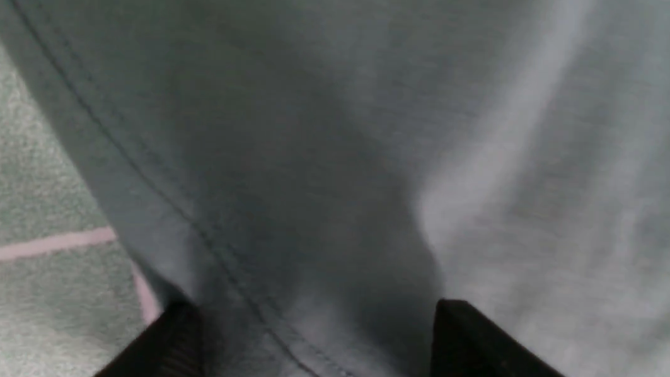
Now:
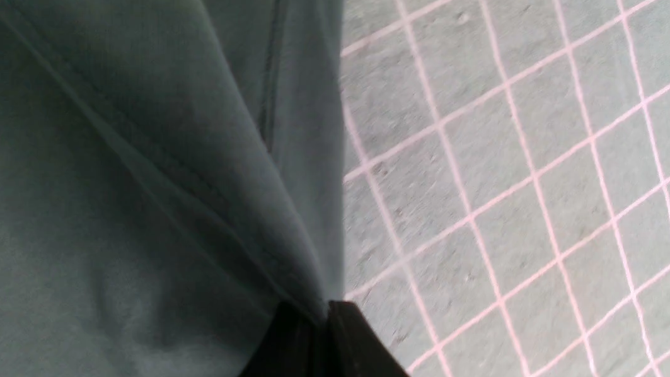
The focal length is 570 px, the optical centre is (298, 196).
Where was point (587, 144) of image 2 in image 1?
out of view
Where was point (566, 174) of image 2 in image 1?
out of view
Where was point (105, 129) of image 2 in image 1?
out of view
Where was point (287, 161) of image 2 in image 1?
out of view
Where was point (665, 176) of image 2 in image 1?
out of view
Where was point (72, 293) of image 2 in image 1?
out of view
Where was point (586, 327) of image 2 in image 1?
out of view
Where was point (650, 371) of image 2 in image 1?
out of view
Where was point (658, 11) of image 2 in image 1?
out of view
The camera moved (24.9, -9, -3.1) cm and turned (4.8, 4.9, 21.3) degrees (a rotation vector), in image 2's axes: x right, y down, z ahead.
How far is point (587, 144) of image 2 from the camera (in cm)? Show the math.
Same point in image 1: out of view, so can't triangulate
Depth ≈ 29.5 cm
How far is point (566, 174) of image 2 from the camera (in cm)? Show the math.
Same point in image 1: out of view, so can't triangulate
Depth ≈ 29.2 cm
